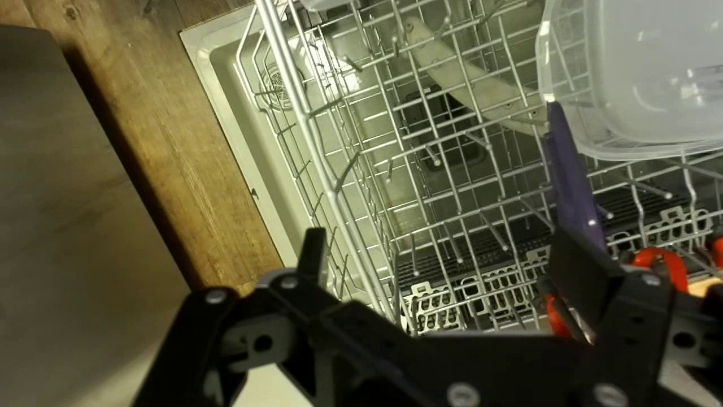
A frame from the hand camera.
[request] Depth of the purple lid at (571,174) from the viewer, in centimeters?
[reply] 26.3
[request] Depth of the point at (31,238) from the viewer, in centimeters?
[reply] 63.0
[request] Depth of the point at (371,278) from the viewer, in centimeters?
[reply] 28.2
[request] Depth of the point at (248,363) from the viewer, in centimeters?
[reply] 11.3
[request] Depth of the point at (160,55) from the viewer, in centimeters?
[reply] 89.4
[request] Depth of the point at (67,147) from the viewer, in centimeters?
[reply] 75.6
